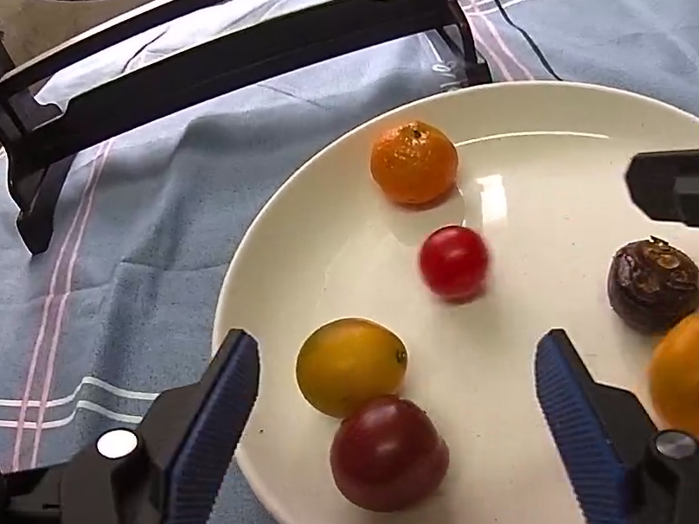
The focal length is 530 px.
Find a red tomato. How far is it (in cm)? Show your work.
Pixel: (453, 262)
Opposite edges: (454, 225), (454, 303)
Apparent size = 303 - 225 = 78 px
Actual size ≈ 3.3 cm
Distance from the camera = focal length * actual size / apparent size = 530 * 3.3 / 78 = 22.4 cm
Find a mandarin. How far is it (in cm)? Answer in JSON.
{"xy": [413, 162], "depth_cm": 25.5}
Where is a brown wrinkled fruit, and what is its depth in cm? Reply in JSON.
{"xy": [657, 275], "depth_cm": 18.5}
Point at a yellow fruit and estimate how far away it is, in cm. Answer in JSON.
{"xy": [349, 366], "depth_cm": 17.7}
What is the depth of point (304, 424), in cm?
19.0
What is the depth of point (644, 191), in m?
0.126
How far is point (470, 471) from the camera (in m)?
0.173
